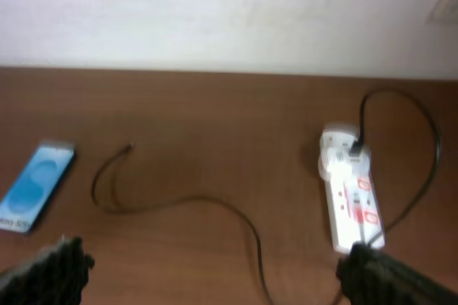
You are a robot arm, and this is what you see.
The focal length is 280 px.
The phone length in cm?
16.9 cm
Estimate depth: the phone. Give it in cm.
43.3 cm
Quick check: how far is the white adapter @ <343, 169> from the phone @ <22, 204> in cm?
49.9 cm
